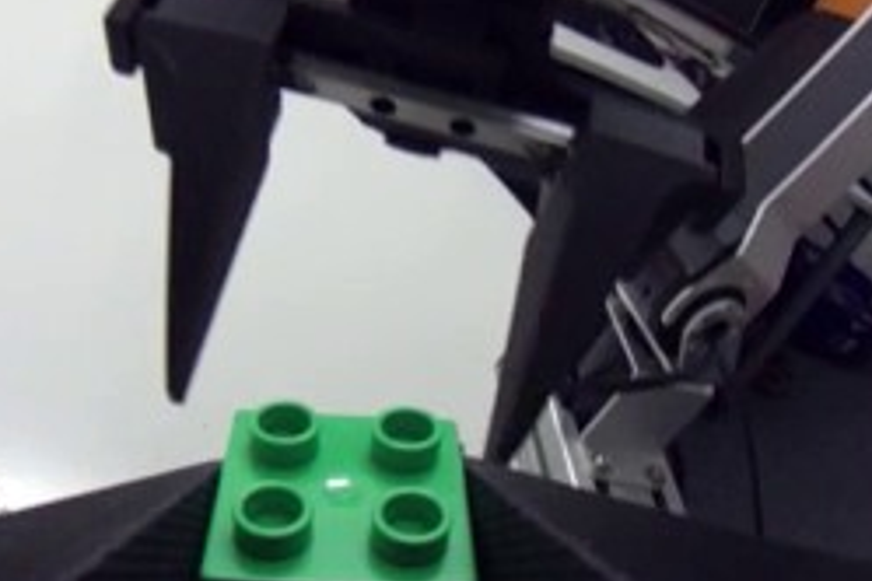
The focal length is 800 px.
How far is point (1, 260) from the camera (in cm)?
40.0
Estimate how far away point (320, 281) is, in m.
0.496
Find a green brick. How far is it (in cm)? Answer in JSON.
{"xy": [337, 565], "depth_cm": 8.5}
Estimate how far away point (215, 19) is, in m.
0.171
